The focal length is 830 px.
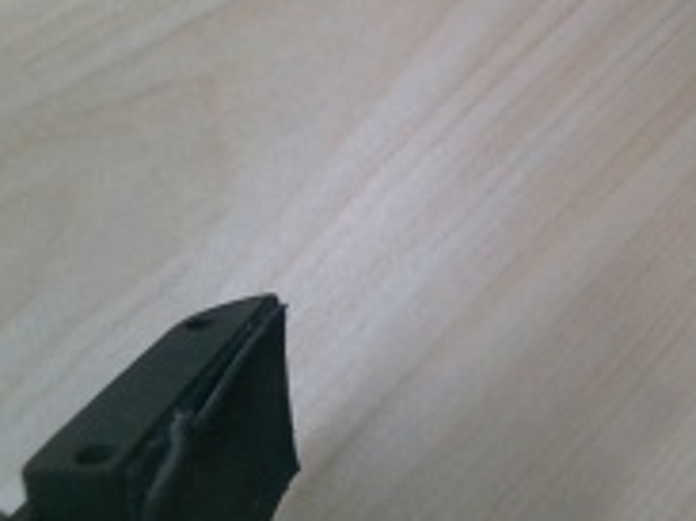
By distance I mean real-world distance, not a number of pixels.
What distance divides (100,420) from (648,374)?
0.09m

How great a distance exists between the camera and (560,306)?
0.14 meters

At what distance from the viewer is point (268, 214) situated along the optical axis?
0.14 m

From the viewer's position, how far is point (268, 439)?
9.1 centimetres

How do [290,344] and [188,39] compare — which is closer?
[290,344]

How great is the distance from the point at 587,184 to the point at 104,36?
0.293 feet

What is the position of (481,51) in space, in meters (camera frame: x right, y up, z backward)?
(0.026, 0.040, -0.157)

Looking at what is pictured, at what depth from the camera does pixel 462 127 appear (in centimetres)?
15.1

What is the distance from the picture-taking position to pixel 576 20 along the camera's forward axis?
0.16 m

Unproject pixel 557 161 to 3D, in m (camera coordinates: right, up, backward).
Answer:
(0.038, 0.018, -0.148)

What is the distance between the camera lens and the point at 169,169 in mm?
147

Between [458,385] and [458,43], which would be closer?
[458,385]

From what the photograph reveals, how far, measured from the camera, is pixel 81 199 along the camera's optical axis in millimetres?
145

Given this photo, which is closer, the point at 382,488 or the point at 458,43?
the point at 382,488

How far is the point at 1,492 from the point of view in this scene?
0.420 ft

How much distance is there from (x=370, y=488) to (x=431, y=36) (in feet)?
0.28

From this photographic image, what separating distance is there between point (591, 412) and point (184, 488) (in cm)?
7.9

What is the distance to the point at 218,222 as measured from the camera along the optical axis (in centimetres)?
14.4

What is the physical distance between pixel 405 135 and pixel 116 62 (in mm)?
51

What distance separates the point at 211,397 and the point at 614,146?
0.10 m

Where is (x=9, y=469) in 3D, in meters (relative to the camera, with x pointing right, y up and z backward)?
(-0.047, -0.030, -0.129)
